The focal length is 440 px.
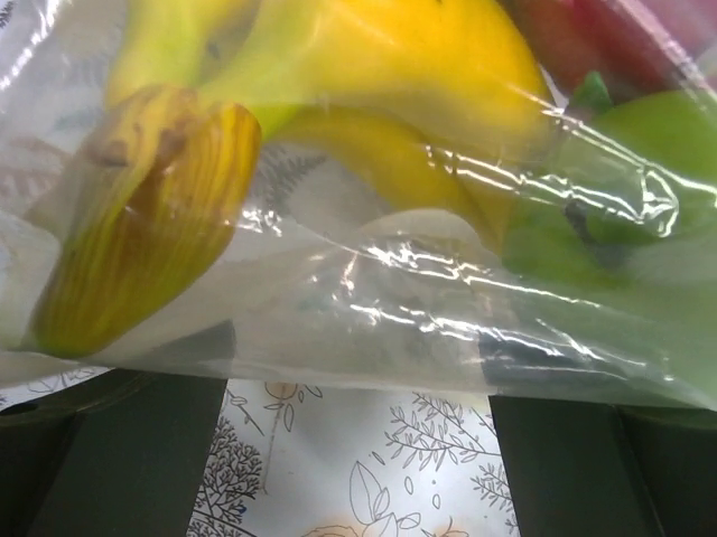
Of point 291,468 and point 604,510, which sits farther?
point 291,468

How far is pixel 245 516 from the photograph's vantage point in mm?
165

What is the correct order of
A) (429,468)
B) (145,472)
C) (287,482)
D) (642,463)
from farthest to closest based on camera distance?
(429,468) > (287,482) > (145,472) > (642,463)

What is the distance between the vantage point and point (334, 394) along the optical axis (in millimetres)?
183

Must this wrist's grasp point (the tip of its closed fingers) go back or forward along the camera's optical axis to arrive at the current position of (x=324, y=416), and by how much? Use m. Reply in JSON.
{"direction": "forward", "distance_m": 0.031}

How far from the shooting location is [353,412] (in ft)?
0.605

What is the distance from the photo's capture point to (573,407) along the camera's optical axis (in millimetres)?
83

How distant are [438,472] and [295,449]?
66 millimetres

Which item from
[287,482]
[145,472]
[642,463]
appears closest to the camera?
[642,463]

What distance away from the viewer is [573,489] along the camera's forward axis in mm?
83

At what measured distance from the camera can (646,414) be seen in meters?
0.070

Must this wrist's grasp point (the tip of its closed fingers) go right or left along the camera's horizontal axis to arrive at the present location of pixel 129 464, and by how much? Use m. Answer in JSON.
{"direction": "left", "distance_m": 0.042}

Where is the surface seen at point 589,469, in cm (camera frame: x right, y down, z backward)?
(4.1, 3.5, -7.7)

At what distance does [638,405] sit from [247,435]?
136mm

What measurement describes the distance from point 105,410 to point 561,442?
0.283ft

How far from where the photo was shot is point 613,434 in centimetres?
7.0

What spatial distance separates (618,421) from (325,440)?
13.0 cm

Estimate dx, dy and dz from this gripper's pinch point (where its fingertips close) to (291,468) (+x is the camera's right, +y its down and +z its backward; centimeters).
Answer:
(-2.5, 5.8, -2.4)

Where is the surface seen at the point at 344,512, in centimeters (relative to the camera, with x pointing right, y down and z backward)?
(-0.6, 9.7, -17.7)

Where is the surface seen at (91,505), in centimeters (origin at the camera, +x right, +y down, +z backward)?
(-4.4, 3.8, -7.2)

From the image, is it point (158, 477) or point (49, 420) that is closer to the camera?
point (49, 420)

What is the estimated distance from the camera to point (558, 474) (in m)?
0.090

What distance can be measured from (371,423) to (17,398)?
12.9cm

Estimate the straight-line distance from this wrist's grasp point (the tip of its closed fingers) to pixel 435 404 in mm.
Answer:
72

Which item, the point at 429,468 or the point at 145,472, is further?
the point at 429,468

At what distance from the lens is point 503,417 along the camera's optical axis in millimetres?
123

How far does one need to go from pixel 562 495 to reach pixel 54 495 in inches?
3.53
